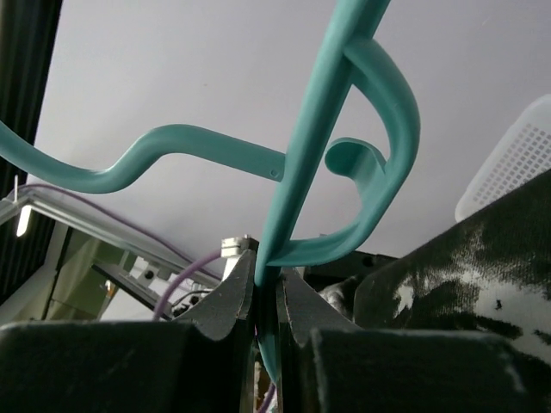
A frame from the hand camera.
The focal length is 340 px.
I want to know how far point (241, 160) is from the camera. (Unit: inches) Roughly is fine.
About 3 inches.
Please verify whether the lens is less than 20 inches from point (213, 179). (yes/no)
No.
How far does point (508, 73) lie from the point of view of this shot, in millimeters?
About 614 millimeters.
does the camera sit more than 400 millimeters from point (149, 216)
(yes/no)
Yes.
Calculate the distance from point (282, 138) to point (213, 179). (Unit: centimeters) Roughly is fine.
About 18 centimeters.
